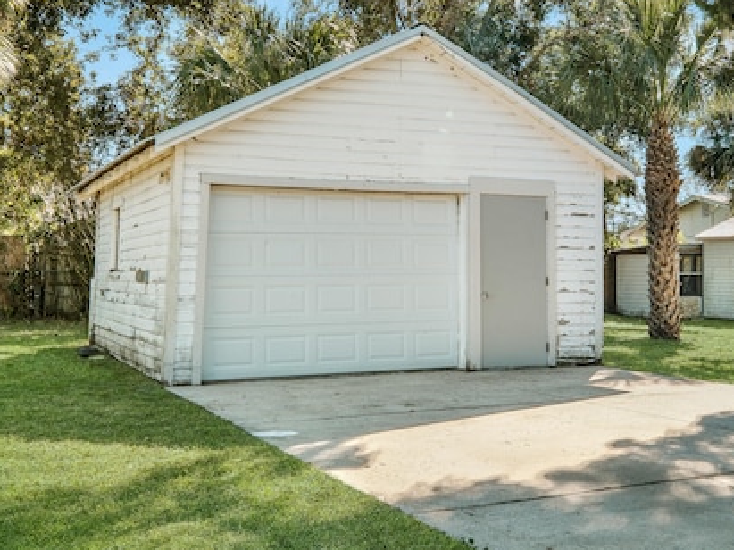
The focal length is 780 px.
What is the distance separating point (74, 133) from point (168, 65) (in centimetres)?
343

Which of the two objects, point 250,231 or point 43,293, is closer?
point 250,231

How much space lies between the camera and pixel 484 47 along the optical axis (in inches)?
876

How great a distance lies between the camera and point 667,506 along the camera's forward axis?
410 centimetres

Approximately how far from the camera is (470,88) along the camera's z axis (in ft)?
32.6

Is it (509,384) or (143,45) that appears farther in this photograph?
(143,45)

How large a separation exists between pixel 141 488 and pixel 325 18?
16391mm

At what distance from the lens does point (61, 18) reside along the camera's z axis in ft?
65.2

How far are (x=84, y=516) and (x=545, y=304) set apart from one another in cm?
738

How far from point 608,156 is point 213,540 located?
8.28m

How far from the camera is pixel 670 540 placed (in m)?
3.56

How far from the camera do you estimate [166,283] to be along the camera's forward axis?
8559mm

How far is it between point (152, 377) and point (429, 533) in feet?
20.1

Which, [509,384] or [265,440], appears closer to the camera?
[265,440]

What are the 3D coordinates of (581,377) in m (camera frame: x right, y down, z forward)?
(2.59, 1.24, 9.32)

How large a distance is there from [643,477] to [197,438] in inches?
123

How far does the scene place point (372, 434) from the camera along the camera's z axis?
6.01m

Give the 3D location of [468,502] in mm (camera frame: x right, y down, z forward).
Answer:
(551, 1230, 4193)

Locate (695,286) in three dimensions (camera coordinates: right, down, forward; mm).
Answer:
(10182, 359, 23809)

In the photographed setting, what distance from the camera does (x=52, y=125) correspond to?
1982cm

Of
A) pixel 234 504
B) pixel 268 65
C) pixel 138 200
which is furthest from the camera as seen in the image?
pixel 268 65

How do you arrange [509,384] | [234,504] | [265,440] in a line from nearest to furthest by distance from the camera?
[234,504], [265,440], [509,384]

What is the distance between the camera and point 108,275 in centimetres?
1212
